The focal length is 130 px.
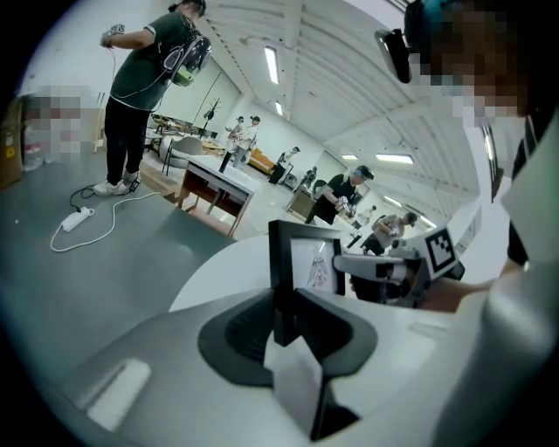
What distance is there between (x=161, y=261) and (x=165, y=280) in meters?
0.13

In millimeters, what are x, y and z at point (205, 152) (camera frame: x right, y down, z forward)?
(-1961, -1834, 2881)

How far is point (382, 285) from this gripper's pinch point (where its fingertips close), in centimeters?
17.5

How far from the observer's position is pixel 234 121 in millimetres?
4468

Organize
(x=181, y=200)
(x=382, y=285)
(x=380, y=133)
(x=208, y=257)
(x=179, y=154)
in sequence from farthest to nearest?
(x=380, y=133) > (x=179, y=154) > (x=181, y=200) > (x=208, y=257) > (x=382, y=285)

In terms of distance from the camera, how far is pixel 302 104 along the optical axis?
10.301ft

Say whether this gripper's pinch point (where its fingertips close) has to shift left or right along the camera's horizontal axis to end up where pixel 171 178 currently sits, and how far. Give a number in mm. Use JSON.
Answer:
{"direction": "left", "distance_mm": 1821}

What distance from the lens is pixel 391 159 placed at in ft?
7.38

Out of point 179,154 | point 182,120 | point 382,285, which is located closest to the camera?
point 382,285

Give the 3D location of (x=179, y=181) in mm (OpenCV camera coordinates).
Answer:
(-1701, -704, 1816)

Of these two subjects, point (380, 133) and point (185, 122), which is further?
point (185, 122)

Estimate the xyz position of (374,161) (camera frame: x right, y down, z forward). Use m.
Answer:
(3.153, -2.104, 3.728)

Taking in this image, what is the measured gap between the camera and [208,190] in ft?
4.12

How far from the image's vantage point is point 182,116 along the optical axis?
8.010ft

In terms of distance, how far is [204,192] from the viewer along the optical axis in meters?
1.20

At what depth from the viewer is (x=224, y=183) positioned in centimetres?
96.5

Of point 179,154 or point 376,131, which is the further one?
point 376,131

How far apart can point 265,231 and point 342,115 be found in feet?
11.10

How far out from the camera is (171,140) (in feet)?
4.61

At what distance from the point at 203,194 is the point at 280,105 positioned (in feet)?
13.92

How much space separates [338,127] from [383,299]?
4606 mm

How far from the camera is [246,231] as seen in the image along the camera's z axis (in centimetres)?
186.7

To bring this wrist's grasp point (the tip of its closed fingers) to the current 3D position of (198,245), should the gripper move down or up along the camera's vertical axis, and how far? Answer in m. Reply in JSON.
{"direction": "down", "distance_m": 0.112}

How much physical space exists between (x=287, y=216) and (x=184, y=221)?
2396 mm

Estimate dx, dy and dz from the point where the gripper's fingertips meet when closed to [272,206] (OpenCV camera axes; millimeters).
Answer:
(-225, -465, 3069)

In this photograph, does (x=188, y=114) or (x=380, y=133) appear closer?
(x=380, y=133)

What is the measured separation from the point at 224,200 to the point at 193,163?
0.47m
